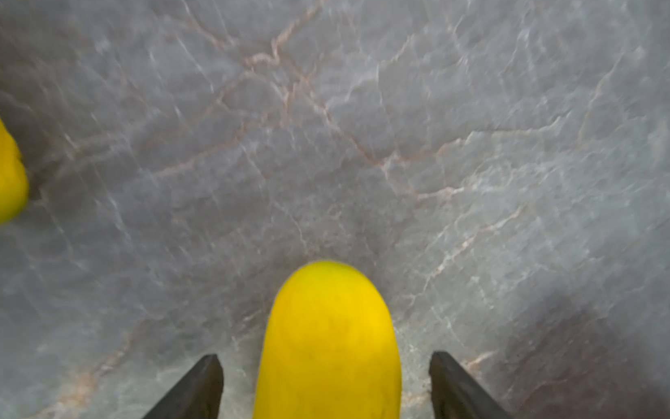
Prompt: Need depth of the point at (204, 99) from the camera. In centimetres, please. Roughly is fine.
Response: 11 cm

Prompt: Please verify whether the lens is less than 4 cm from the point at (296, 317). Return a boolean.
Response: False

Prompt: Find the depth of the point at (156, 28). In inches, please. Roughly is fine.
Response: 4 in

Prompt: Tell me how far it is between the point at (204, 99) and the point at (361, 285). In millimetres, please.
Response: 94 mm

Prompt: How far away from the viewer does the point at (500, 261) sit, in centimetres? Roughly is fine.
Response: 14 cm

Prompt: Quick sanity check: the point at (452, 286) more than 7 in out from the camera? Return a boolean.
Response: False

